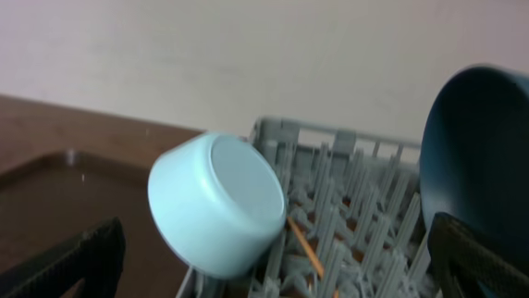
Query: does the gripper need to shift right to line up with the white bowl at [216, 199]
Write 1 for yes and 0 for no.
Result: 0
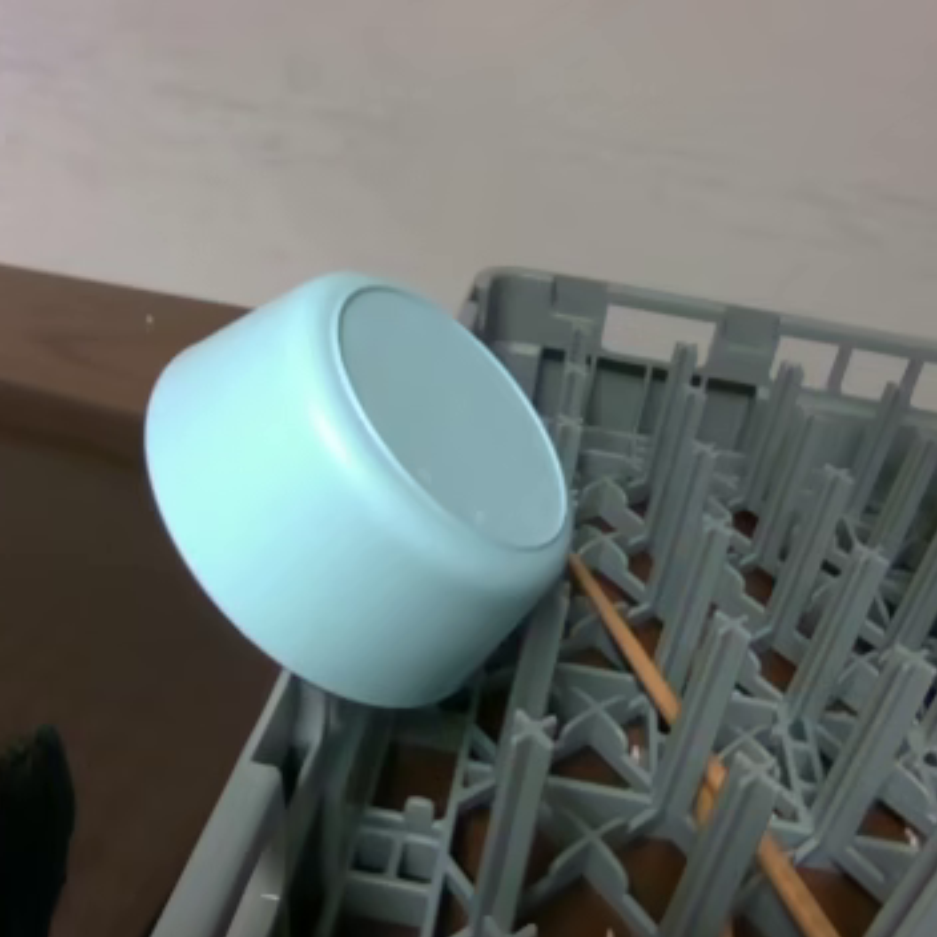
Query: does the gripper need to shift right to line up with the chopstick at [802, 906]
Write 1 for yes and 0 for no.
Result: 1
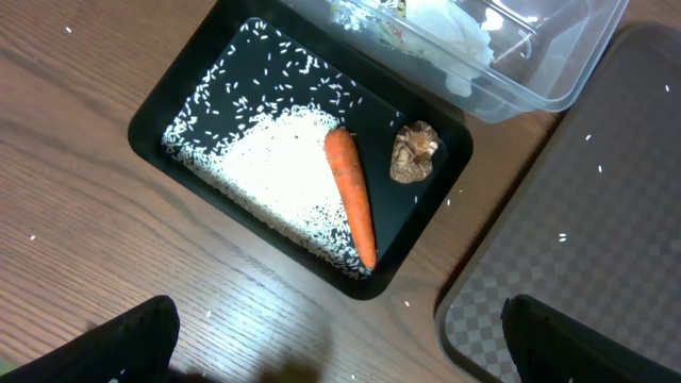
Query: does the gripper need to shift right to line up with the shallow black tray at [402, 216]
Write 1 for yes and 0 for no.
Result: 1
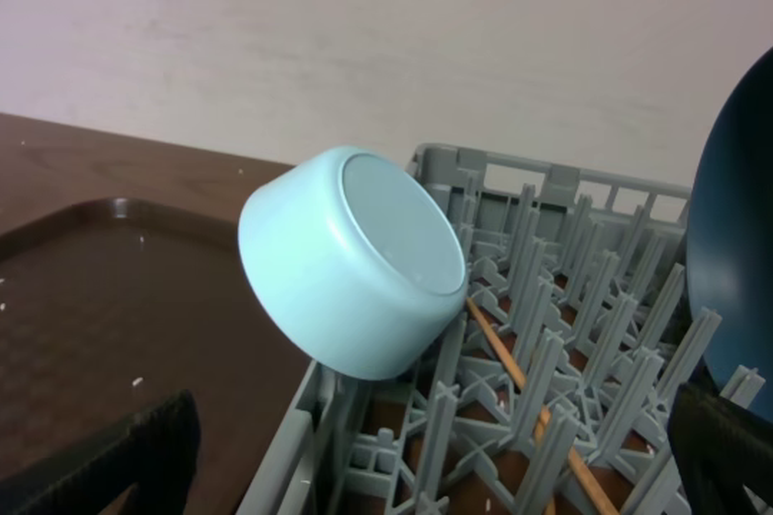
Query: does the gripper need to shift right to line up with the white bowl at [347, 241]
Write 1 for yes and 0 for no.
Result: 0
